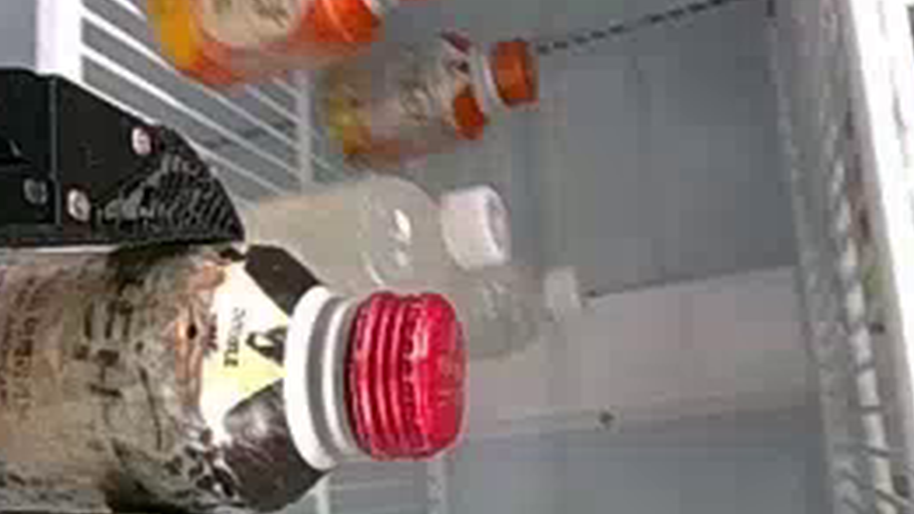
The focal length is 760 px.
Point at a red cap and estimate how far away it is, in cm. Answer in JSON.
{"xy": [404, 379], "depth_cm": 16.8}
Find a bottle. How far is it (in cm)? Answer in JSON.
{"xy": [138, 379], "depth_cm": 16.0}
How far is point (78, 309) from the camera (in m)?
0.17
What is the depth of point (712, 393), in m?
0.53
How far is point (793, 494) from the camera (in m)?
0.50
